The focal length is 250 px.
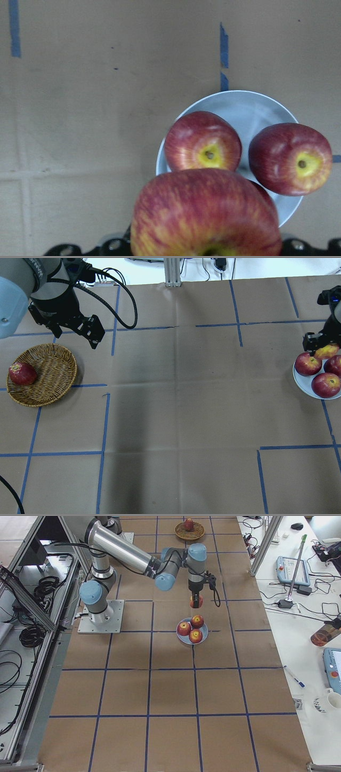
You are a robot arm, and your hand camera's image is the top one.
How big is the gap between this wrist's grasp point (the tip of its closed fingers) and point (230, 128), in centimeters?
10.6

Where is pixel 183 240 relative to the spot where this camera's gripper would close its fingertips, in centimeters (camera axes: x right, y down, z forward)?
(-0.7, -1.4, -6.3)

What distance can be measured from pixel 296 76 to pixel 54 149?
0.302 meters

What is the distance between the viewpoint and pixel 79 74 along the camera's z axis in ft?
0.917

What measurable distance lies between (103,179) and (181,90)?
140 millimetres

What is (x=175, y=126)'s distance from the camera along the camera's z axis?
240 mm

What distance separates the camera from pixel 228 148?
0.231 m

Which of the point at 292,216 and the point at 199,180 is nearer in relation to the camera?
the point at 199,180

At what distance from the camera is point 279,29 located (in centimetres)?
29.8

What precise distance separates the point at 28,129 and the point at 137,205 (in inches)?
8.64

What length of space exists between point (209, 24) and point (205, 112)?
11.3cm

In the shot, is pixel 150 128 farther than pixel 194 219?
Yes

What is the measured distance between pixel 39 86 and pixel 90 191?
0.436 ft

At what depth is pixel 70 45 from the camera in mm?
276

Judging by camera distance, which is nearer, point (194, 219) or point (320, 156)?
point (194, 219)

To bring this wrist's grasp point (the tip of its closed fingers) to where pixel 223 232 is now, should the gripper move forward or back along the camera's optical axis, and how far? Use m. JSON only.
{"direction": "back", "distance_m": 0.061}

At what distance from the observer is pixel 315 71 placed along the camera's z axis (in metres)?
0.307

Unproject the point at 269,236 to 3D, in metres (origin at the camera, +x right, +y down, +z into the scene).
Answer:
(0.042, 0.046, 0.105)

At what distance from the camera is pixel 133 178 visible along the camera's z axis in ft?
0.968

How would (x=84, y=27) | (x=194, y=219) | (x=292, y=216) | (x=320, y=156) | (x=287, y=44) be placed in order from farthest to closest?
(x=292, y=216), (x=287, y=44), (x=84, y=27), (x=320, y=156), (x=194, y=219)

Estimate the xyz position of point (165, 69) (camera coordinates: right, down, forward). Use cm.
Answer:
(-0.7, -7.0, 28.8)

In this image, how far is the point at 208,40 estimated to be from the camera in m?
0.291

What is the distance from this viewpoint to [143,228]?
105mm

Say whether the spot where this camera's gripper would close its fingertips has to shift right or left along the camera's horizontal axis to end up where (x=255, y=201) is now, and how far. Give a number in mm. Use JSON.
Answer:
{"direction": "right", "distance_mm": 25}

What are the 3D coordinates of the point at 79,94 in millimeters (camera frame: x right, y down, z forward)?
(-104, -40, 281)

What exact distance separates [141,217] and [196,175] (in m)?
0.032

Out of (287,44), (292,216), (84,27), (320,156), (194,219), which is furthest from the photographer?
(292,216)
